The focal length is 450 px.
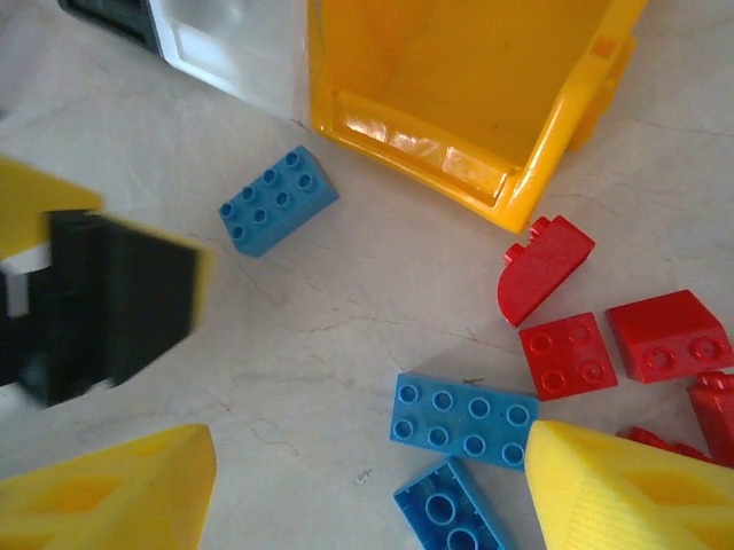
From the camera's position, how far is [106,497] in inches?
2.54

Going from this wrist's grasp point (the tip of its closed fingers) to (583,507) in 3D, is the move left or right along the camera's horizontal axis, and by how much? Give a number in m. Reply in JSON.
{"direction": "right", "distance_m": 0.034}

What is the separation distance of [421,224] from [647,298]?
0.110 m

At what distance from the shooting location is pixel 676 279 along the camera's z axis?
19.6 centimetres

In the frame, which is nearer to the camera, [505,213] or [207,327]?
[505,213]

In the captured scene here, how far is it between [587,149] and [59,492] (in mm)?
234

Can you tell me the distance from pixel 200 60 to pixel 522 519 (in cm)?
29.7

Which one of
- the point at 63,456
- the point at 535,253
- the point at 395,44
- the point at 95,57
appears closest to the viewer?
the point at 535,253

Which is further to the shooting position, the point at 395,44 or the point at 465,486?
the point at 395,44

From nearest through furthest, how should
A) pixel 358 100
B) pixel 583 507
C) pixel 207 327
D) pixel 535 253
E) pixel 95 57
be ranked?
pixel 583 507
pixel 535 253
pixel 358 100
pixel 207 327
pixel 95 57

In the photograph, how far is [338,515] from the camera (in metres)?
0.233

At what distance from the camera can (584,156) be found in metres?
0.216

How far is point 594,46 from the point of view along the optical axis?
0.482 feet

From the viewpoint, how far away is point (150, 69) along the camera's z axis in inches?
12.89

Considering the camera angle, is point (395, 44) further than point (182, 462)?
Yes

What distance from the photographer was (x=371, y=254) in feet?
0.811

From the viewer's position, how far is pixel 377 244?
0.246 meters

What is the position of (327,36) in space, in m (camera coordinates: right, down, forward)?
(-0.015, -0.105, 0.196)

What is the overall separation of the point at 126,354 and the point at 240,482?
0.439 feet

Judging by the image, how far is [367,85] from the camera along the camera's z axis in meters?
0.237

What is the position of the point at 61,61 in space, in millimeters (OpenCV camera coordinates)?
(-245, -176, 365)

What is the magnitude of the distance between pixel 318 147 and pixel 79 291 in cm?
16.3

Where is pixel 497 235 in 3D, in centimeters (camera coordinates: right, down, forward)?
(6.8, -2.1, 22.5)

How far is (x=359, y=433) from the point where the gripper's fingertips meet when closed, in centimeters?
15.0

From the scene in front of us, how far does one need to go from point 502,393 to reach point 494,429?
0.62 inches

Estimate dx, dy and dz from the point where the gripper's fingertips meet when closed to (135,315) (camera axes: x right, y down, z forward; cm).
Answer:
(-8.0, -2.1, 6.3)

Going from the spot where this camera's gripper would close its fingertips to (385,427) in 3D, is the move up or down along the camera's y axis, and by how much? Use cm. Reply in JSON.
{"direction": "down", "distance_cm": 4.3}
